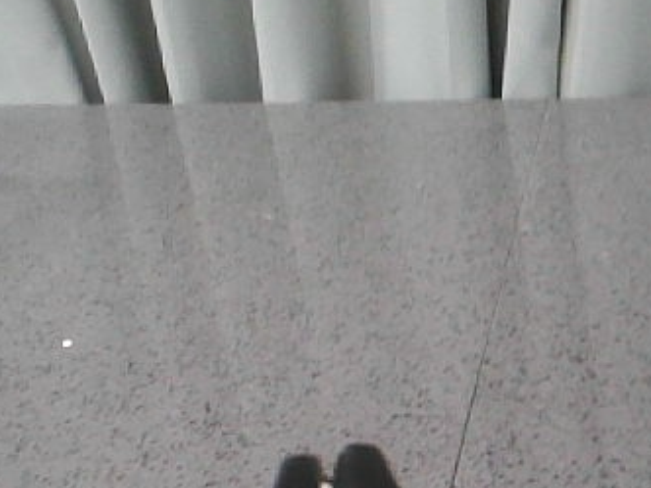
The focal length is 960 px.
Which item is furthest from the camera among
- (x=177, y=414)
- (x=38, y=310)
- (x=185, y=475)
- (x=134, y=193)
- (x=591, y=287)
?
(x=134, y=193)

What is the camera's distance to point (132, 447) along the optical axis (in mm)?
426

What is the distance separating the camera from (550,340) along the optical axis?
0.46 meters

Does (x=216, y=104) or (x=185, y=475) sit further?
(x=216, y=104)

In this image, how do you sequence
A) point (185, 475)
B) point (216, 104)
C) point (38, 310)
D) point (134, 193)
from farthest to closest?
point (216, 104) > point (134, 193) > point (38, 310) > point (185, 475)

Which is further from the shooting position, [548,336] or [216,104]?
[216,104]

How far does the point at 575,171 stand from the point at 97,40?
1.386 feet

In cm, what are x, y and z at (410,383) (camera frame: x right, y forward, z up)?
(3.9, 44.1, -6.4)

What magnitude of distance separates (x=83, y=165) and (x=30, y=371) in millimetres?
263

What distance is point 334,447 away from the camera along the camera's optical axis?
0.41 meters

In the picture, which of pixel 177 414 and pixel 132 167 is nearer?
pixel 177 414

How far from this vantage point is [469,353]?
0.46 m

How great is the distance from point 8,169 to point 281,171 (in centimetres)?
21.9

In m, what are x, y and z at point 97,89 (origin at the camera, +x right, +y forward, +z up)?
(-0.202, 0.857, 0.137)

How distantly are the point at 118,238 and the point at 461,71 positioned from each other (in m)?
0.28

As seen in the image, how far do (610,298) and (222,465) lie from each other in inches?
8.29

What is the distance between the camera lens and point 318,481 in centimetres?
10.3

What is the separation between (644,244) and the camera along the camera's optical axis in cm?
52.3

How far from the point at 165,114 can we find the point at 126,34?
0.267ft

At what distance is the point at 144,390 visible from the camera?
463 mm

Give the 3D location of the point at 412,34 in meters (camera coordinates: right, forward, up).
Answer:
(0.064, 0.717, 0.155)

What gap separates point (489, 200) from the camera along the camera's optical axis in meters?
0.59

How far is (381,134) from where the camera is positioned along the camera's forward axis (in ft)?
2.32
